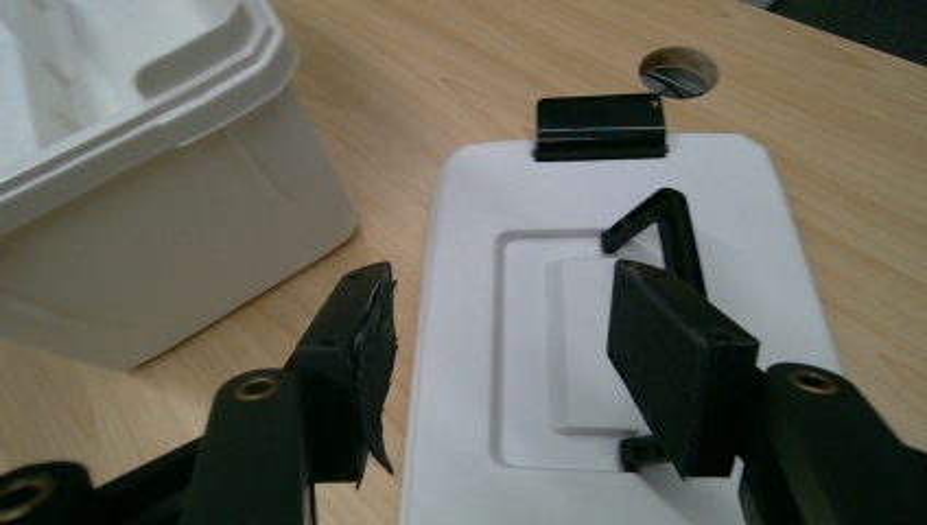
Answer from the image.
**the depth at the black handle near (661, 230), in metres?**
approx. 0.190 metres

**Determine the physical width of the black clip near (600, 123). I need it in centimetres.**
approx. 3.3 centimetres

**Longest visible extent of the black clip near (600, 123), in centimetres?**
approx. 6.3 centimetres

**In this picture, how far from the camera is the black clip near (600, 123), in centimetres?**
approx. 24.5 centimetres

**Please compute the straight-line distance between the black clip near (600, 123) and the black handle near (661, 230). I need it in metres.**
approx. 0.081 metres

